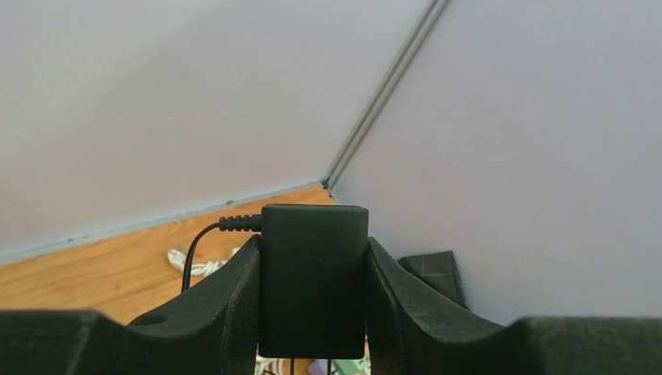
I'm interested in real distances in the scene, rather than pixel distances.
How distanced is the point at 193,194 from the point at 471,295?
62.6 cm

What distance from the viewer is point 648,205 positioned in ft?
2.12

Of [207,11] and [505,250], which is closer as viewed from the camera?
[207,11]

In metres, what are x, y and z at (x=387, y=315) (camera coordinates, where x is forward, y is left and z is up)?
(0.086, -0.012, -0.027)

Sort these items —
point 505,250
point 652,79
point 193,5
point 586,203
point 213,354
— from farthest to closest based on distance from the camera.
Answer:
point 505,250, point 586,203, point 652,79, point 193,5, point 213,354

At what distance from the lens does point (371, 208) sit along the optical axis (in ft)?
3.40

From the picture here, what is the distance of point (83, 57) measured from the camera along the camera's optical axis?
18.21 inches

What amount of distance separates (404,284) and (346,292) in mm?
36

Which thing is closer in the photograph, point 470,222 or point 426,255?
point 470,222

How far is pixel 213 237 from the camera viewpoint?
31.05 inches

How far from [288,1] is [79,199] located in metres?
0.44

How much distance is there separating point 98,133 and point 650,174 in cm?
82.9

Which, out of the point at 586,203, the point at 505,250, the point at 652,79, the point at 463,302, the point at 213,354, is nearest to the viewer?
the point at 213,354

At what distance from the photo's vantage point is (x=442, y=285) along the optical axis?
0.89 m

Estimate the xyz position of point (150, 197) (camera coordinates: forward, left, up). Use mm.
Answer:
(717, 327, -19)

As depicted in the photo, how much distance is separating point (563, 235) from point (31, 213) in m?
0.88

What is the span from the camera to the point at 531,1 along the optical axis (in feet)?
2.29

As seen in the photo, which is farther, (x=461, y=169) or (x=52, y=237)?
(x=461, y=169)

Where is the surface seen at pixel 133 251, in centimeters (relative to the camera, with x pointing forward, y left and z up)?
(69.4, 34.6, -11.1)

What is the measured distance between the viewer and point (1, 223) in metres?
0.56

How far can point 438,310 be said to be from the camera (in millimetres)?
77

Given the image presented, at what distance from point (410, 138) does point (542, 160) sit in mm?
278

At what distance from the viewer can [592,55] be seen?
657 mm
